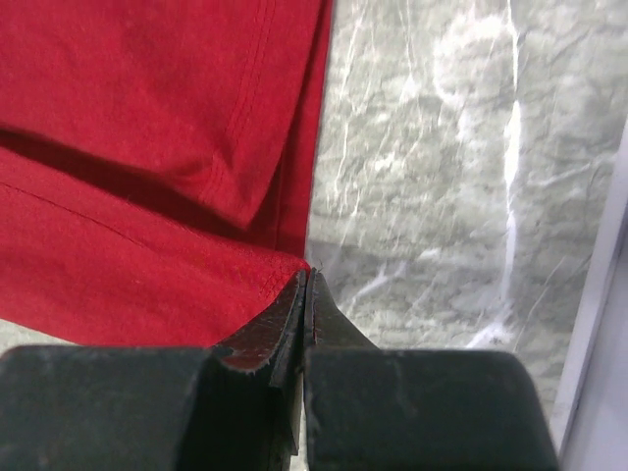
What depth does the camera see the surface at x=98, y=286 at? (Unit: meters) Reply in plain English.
The camera sees the surface at x=98, y=286 at a depth of 0.201 meters.
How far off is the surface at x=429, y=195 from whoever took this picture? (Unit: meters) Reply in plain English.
The estimated depth of the surface at x=429, y=195 from the camera is 0.164 meters.
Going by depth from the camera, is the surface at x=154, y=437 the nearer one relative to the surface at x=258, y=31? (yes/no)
Yes.
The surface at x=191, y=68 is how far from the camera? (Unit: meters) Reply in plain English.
The distance from the camera to the surface at x=191, y=68 comes out to 0.158 meters.
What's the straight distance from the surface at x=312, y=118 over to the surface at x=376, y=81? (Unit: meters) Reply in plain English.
The straight-line distance between the surface at x=312, y=118 and the surface at x=376, y=81 is 0.030 meters.
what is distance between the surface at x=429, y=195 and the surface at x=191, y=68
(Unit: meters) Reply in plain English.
Straight-line distance, the surface at x=429, y=195 to the surface at x=191, y=68: 0.112 meters.
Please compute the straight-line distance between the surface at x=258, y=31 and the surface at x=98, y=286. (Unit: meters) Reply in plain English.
The real-world distance between the surface at x=258, y=31 and the surface at x=98, y=286 is approximately 0.150 meters.
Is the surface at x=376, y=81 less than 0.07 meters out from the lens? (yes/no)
No.
